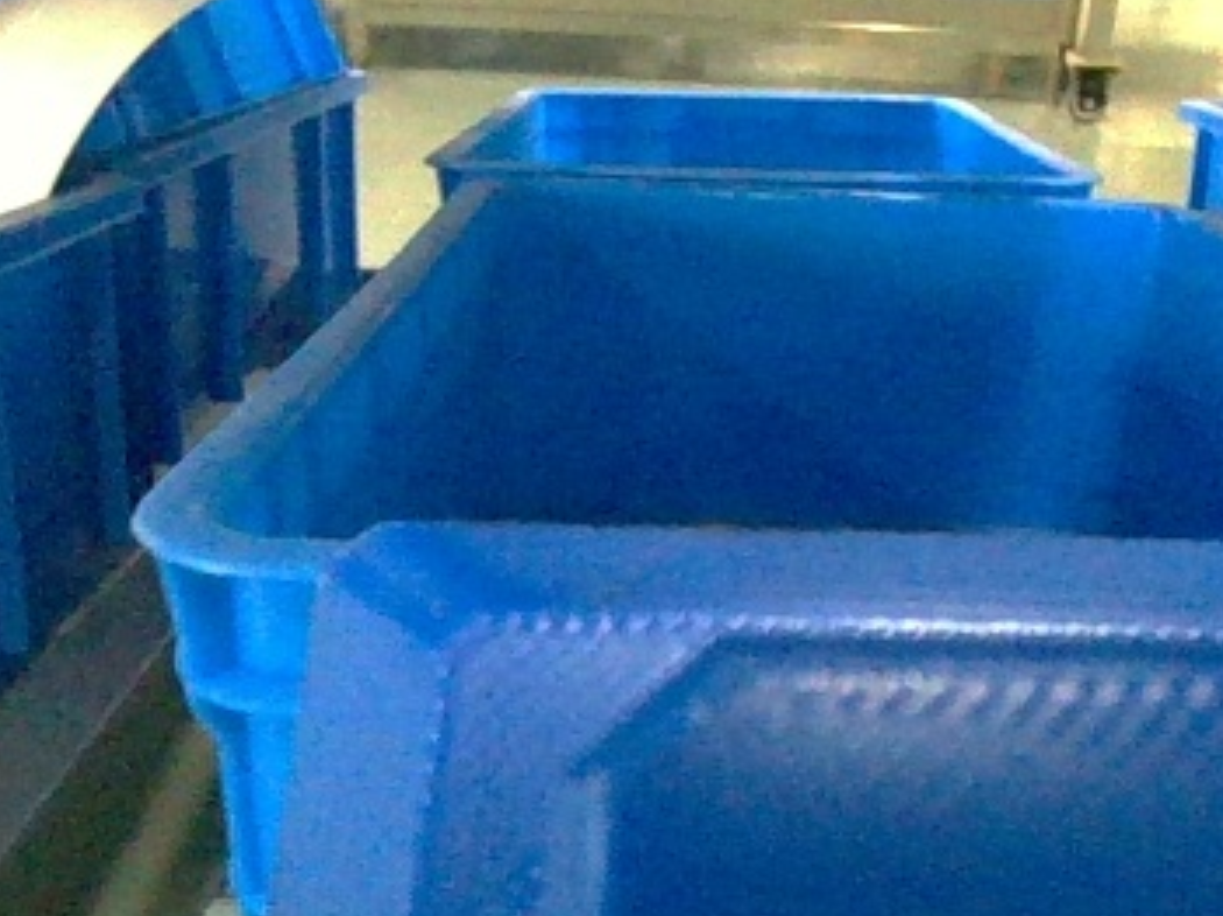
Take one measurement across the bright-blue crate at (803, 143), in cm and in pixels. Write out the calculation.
Real span ≈ 32.9 cm
Endpoints: (448, 145), (1032, 142)
Span in pixels = sqrt((1032 - 448)^2 + (145 - 142)^2) = 584 px
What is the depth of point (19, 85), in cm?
54.9
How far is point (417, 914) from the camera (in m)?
0.083
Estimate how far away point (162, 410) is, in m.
0.651
